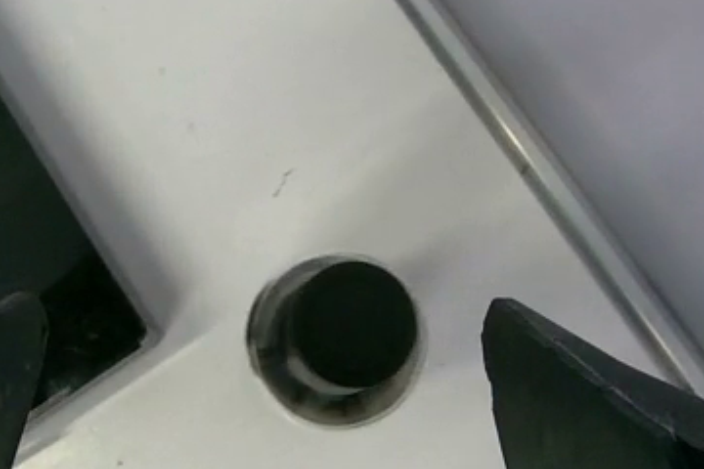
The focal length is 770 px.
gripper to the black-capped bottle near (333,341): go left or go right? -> Right, no doubt.
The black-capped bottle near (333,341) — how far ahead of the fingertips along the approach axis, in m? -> About 0.013 metres along the axis.
